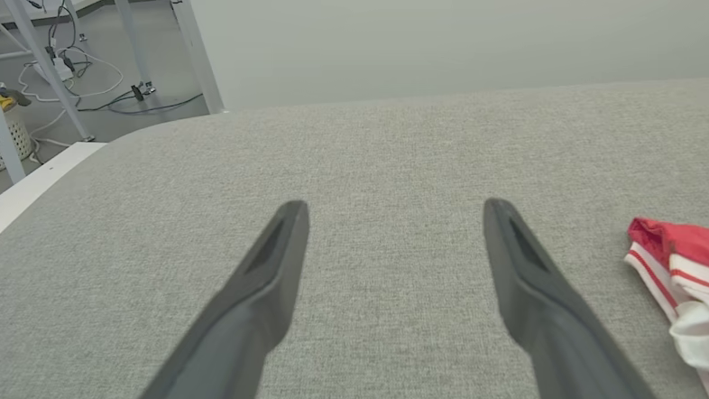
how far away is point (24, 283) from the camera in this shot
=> 0.300 m
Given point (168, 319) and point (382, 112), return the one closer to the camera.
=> point (168, 319)
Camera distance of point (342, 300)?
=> 0.239 m
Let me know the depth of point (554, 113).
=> 0.367 m
